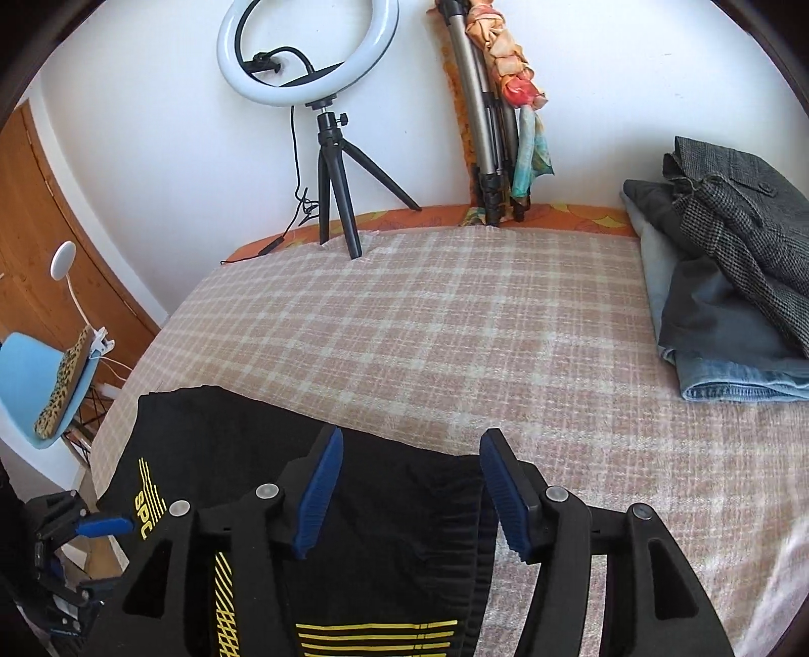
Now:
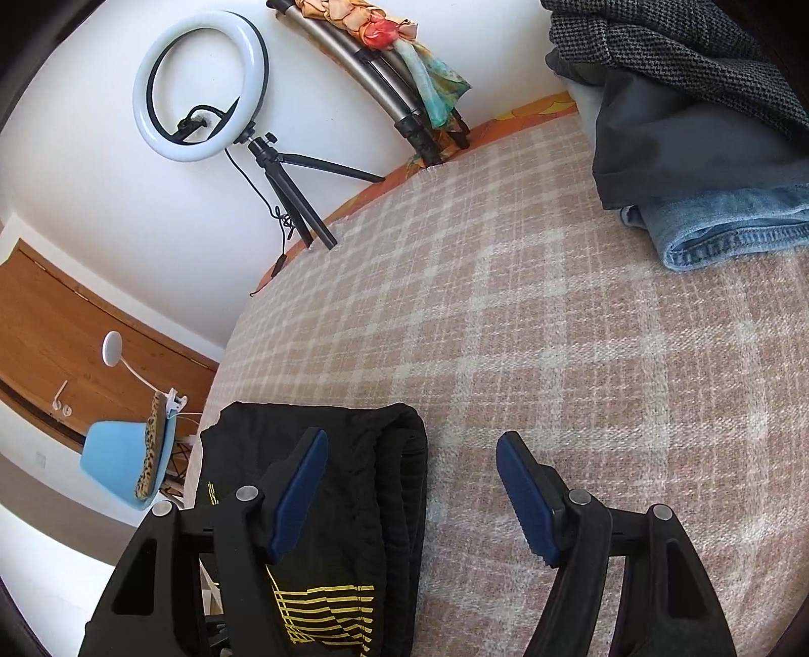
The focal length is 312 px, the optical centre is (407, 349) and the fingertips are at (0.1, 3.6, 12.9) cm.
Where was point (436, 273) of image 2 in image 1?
[495, 336]
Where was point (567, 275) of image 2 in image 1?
[615, 380]
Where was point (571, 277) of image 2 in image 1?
[618, 383]
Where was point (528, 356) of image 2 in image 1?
[583, 435]
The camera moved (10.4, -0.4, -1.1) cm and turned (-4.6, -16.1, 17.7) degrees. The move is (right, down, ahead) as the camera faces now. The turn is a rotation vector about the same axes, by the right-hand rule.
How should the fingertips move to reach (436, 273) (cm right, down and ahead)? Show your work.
Same point in image 1: (495, 336)
Lens distortion: small
Without the rotation = (495, 336) rotated by (4.6, 16.1, -17.7) degrees = (587, 263)
Disparity in x = 587 - 436 = 151 px
Pixels from centre = 587 - 407 = 180 px
Depth = (focal length × move right - pixels from centre × move ahead) / disparity = (312 × 10.4 - 180 × (-1.1)) / 151 = (3244.8 - (-198)) / 151 = 3442.8 / 151 = 22.8 cm
Right of the camera = (x - centre x) × depth / focal length = (436 - 407) × 22.8 / 312 = 2.1 cm
Down from the camera = (y - centre y) × depth / focal length = (273 - 349) × 22.8 / 312 = -5.6 cm
From the fingertips = (right, down, depth) - fingertips = (2.1, -5.6, 22.8) - (0.1, 3.6, 12.9) = (2.0, -9.2, 9.9) cm
Is that point where the fingertips would close? no
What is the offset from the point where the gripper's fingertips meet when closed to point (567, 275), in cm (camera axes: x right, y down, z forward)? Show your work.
Same point in image 1: (615, 380)
Lens distortion: too large to triangulate
Estimated depth ≈ 14.6 cm
Right of the camera ≈ 8.4 cm
Down from the camera ≈ -3.9 cm
From the fingertips = (right, down, depth) - fingertips = (8.4, -3.9, 14.6) - (0.1, 3.6, 12.9) = (8.3, -7.5, 1.7) cm
Is that point where the fingertips would close? no
